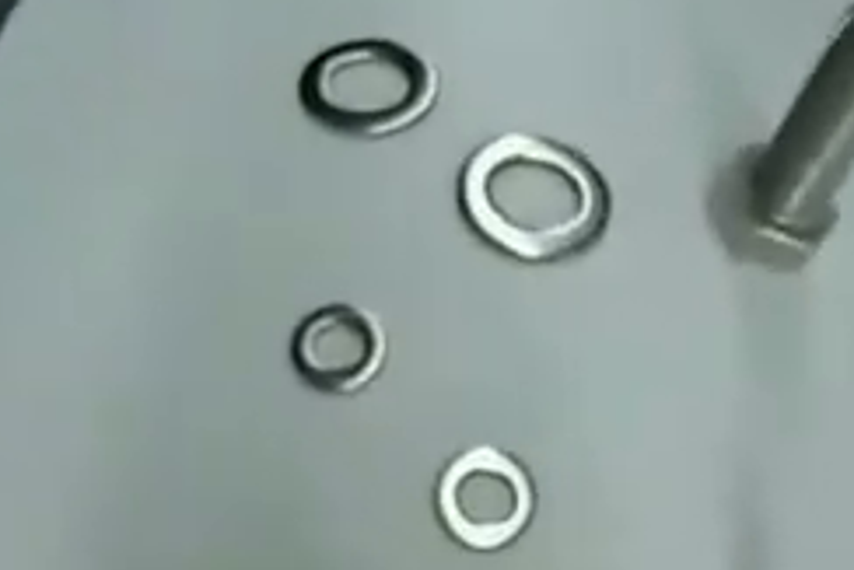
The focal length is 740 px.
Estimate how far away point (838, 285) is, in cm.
15.9
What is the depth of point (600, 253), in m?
0.16
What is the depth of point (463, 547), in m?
0.14
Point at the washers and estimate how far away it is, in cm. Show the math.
Position in the image: (484, 498)
Edges: (447, 462), (518, 534)
Size in pixels = √((518 − 447)² + (534 − 462)²) = 101 px
Real size ≈ 2.0 cm
Depth = focal length × real size / size in pixels = 740 × 2.0 / 101 = 14.7 cm
